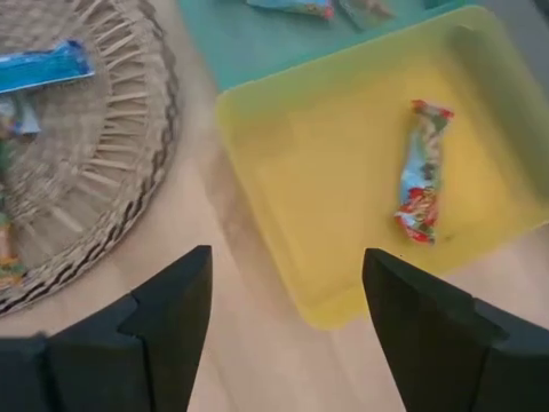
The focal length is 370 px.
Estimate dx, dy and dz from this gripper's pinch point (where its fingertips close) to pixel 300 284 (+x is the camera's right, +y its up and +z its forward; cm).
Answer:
(1.7, -4.6, 19.7)

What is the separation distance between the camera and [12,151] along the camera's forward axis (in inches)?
11.79

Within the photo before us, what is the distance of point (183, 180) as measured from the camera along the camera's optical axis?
0.320m

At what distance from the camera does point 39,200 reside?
29.5 centimetres

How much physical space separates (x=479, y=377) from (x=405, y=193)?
0.284m

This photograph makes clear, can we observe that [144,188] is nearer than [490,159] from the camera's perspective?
Yes

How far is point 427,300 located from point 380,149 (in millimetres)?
289

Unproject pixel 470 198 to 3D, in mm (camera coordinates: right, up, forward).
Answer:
(177, 7, 344)

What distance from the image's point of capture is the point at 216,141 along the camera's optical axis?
333 mm

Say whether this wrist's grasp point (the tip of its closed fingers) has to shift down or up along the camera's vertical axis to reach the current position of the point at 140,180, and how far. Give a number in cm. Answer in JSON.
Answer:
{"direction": "up", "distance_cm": 4.0}

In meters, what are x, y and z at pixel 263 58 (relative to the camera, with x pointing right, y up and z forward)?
(-0.011, 0.142, 0.356)

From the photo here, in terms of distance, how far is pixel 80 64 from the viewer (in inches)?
11.85

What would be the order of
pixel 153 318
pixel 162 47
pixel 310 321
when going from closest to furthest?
pixel 153 318
pixel 310 321
pixel 162 47

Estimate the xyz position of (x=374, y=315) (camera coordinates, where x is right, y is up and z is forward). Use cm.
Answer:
(2.6, -2.9, 9.9)

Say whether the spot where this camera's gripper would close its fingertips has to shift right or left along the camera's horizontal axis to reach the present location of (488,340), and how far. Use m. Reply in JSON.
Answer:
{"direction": "right", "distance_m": 0.030}

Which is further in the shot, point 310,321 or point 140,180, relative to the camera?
point 140,180

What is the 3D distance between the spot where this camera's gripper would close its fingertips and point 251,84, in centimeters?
20.4

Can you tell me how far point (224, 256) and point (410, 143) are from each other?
198 millimetres

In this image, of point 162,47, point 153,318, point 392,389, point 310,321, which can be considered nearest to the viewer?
point 153,318

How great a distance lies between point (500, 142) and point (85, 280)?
0.383 metres

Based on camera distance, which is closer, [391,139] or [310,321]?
[310,321]

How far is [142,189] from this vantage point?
30.6 centimetres

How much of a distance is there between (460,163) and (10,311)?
1.319 feet

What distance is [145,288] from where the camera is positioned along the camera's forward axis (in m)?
0.074

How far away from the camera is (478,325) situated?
6.5 cm

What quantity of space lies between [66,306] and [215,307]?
0.117 meters

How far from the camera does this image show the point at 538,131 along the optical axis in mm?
321
